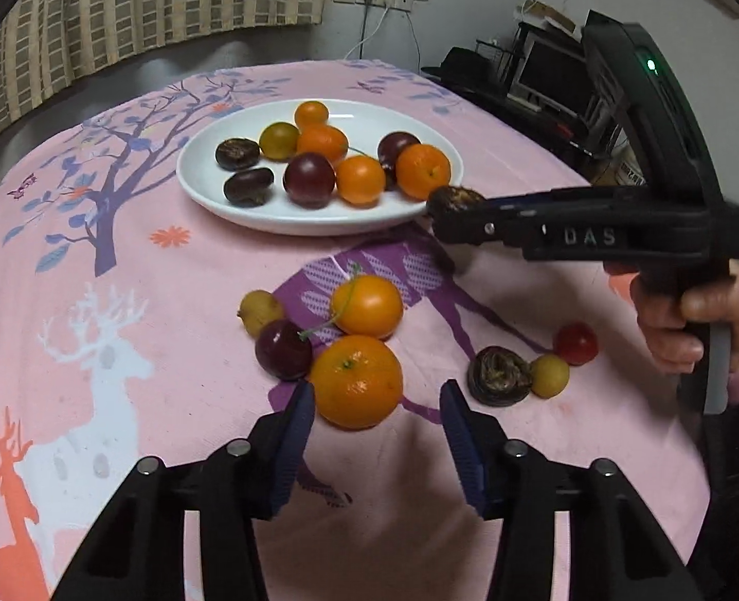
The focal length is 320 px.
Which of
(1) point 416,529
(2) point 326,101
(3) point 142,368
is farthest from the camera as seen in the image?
(2) point 326,101

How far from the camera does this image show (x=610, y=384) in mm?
171

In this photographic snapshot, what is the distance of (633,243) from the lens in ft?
0.27

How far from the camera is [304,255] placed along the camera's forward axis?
0.662ft

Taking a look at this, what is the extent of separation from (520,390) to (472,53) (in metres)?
1.33

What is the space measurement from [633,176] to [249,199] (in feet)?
4.53

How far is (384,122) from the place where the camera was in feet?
1.08

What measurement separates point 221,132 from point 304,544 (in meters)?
0.35

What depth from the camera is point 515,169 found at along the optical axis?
333 millimetres

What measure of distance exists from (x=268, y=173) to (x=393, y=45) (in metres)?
1.22

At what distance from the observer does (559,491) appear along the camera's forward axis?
0.06 metres

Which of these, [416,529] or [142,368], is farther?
[142,368]

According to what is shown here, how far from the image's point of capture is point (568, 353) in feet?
0.57

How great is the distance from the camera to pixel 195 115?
0.34m

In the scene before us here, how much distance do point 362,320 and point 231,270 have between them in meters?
0.10

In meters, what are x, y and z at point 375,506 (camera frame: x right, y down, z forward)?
(0.002, 0.092, 0.120)

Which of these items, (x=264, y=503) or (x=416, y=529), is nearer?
(x=264, y=503)

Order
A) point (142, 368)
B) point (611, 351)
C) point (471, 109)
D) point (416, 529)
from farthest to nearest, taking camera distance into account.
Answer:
1. point (471, 109)
2. point (611, 351)
3. point (142, 368)
4. point (416, 529)

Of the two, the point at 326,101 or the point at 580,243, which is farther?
the point at 326,101

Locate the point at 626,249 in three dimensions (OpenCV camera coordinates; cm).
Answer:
(9.1, -1.9, 8.4)

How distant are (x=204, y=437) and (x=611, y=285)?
0.34 meters

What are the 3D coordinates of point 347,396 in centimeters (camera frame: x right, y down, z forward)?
(-0.9, 4.0, 12.7)

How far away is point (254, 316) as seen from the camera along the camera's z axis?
155mm
